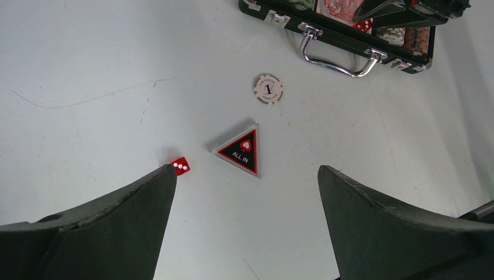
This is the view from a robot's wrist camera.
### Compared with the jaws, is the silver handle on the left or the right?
That's right.

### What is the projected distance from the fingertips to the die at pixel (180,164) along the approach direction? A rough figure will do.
Still 8 cm.

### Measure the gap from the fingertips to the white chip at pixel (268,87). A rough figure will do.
Estimated at 20 cm.

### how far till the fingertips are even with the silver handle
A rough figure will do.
23 cm ahead.

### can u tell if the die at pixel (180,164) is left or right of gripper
Easy: left.

